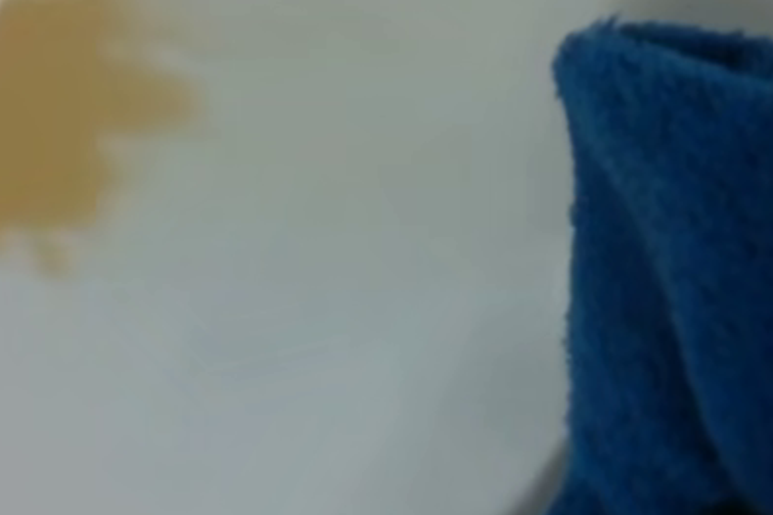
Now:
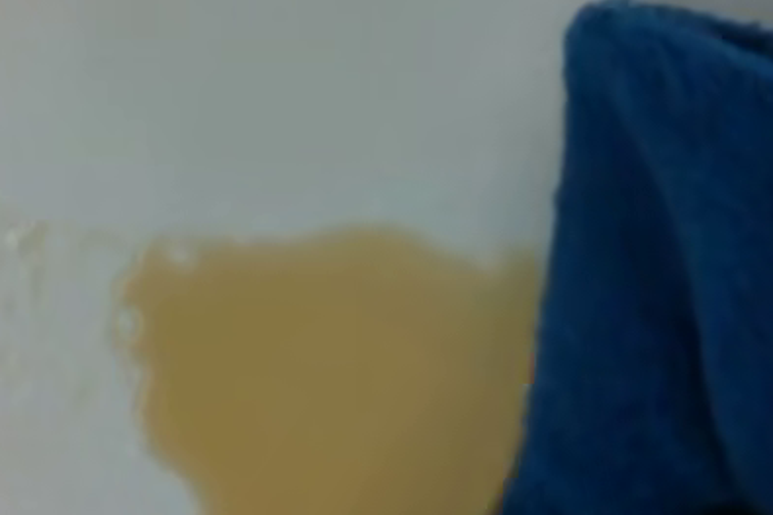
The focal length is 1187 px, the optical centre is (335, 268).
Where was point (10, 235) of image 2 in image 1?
out of view
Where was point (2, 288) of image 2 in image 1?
out of view
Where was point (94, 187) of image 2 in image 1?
out of view
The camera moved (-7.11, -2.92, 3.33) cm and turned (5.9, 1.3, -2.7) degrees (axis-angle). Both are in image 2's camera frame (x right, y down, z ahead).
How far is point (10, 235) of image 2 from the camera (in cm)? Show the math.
In image 1: out of view, so can't triangulate
Estimated depth ≈ 16.2 cm
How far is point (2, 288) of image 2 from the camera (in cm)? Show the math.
In image 1: out of view, so can't triangulate
Estimated depth ≈ 16.3 cm
